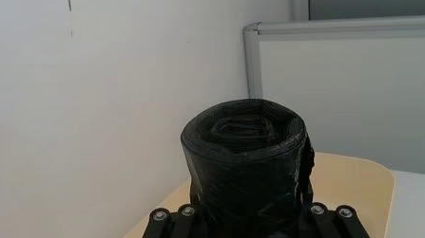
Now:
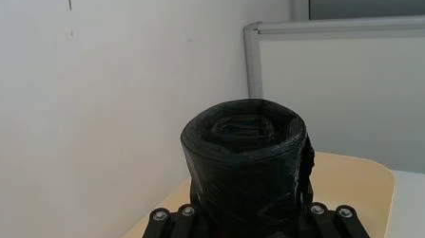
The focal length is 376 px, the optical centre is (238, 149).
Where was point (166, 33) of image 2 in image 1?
[166, 34]
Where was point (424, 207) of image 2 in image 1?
[424, 207]
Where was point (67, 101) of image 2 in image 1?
[66, 102]
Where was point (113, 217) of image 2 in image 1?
[113, 218]
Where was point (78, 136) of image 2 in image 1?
[78, 136]
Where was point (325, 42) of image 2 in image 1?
[325, 42]
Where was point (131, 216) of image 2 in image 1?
[131, 217]
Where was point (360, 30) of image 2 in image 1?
[360, 30]
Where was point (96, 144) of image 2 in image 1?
[96, 145]
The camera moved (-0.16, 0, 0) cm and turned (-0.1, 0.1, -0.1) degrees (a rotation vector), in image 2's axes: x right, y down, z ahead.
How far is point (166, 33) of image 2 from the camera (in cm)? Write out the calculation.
In image 1: (166, 34)
Lens distortion: small
Corrected for the turn = (166, 34) rotated by (0.1, -0.1, 0.1) degrees = (165, 33)
Shift in x = 165 − 166 = -1 px, too small to triangulate
Depth by eye ≈ 54.3 cm
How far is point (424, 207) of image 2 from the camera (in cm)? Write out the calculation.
In image 1: (424, 207)
Lens distortion: small
Corrected for the turn = (424, 207) rotated by (0.1, -0.1, 0.1) degrees = (423, 207)
Shift in x = 423 − 424 = -1 px, too small to triangulate
Depth by eye ≈ 59.0 cm
